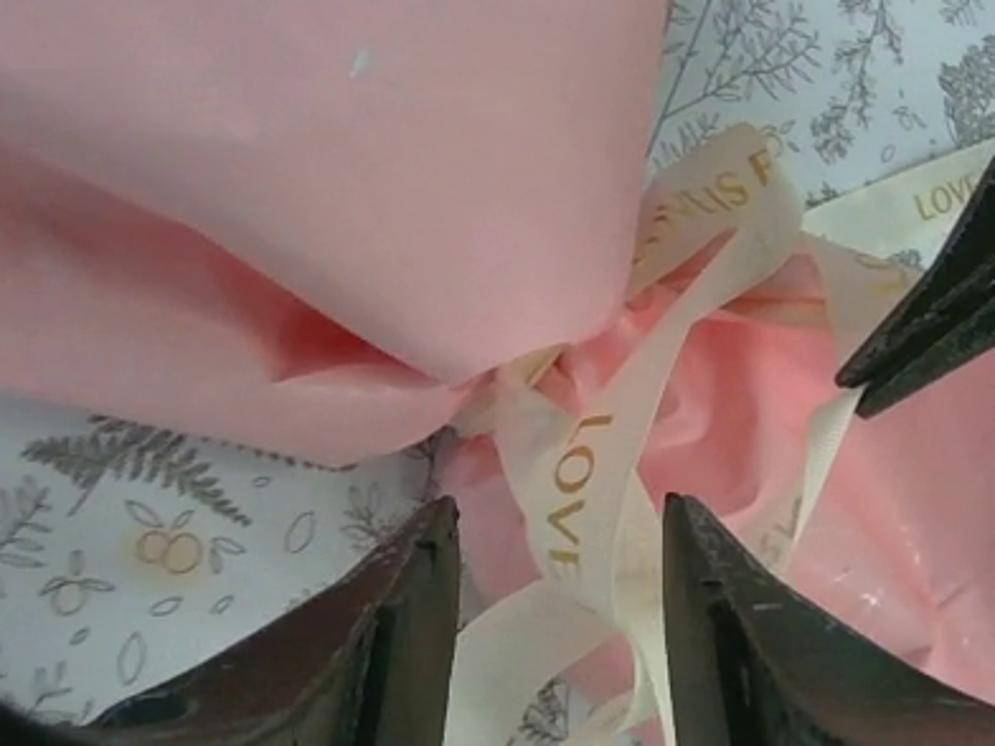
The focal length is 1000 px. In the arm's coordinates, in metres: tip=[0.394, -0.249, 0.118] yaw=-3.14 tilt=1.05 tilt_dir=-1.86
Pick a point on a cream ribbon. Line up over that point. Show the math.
Cream ribbon: pixel (567, 465)
Where the gripper would land: (362, 521)
Error right in the picture ≈ 0.024 m
Error up in the picture ≈ 0.012 m
Picture right, in the arm's axes = (cos(yaw), sin(yaw)) = (cos(-3.14), sin(-3.14)) = (-1.000, -0.002)
Picture up, in the arm's axes = (-sin(yaw), cos(yaw)) = (0.002, -1.000)
Move = error right × picture right + error up × picture up = 0.024 × (-1.000, -0.002) + 0.012 × (0.002, -1.000) = (-0.024, -0.012) m
New position = tip + move = (0.394, -0.249) + (-0.024, -0.012) = (0.370, -0.261) m
Distance to move = √((-0.024)² + (-0.012)²) = 0.027 m
Lined up before the move (within 0.02 m)? 0.027 ≥ 0.02, so no
